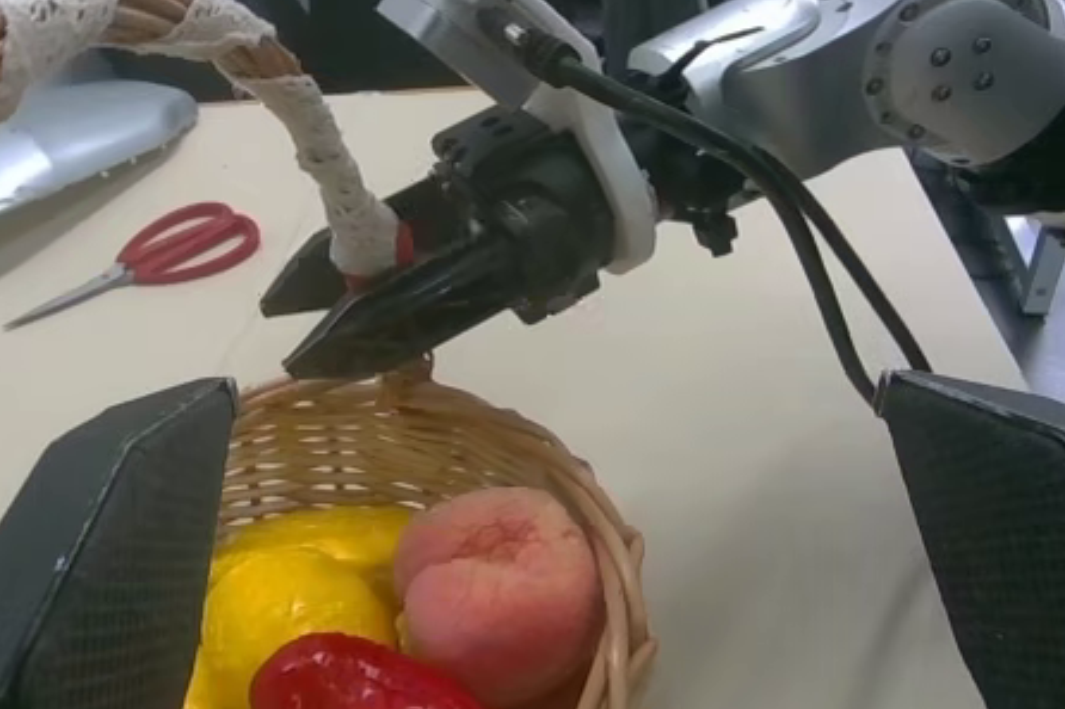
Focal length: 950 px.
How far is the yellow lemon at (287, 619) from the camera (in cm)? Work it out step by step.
Actual size ≈ 5.0 cm
Opposite edges: (211, 666), (360, 575)
Size in pixels = √((360 − 211)² + (666 − 575)²) = 175 px
Depth = focal length × actual size ÷ size in pixels = 950 × 5.0 ÷ 175 = 27.1 cm
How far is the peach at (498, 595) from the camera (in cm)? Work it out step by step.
Actual size ≈ 5.9 cm
Opposite edges: (475, 492), (522, 701)
Size in pixels = √((522 − 475)² + (701 − 492)²) = 214 px
Depth = focal length × actual size ÷ size in pixels = 950 × 5.9 ÷ 214 = 26.2 cm
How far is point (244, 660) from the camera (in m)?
0.269
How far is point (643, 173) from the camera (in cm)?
26.8
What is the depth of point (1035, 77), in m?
0.270
